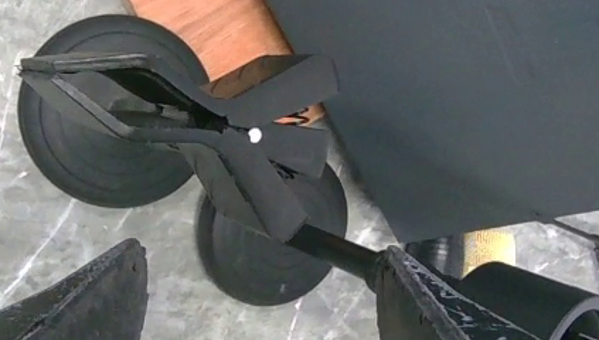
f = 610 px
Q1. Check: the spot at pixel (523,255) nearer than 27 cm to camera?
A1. no

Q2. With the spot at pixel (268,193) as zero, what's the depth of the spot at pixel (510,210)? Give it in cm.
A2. 22 cm more distance.

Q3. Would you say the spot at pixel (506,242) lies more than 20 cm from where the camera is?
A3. yes

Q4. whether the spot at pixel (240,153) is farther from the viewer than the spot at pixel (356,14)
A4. no

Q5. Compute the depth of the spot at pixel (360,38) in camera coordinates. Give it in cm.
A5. Roughly 36 cm.

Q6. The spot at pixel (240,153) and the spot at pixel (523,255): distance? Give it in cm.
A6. About 46 cm, straight-line.

